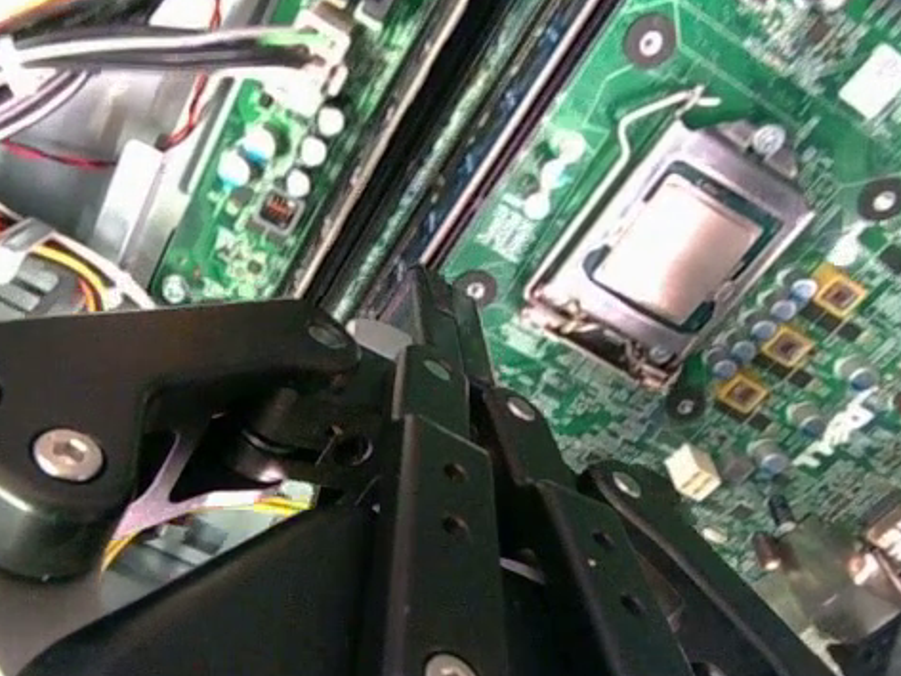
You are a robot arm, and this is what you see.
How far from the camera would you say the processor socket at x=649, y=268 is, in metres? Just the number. 0.199
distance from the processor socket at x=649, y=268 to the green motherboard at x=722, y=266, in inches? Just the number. 0.7
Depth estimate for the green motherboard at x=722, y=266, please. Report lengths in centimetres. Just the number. 19.7
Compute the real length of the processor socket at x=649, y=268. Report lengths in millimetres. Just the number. 66
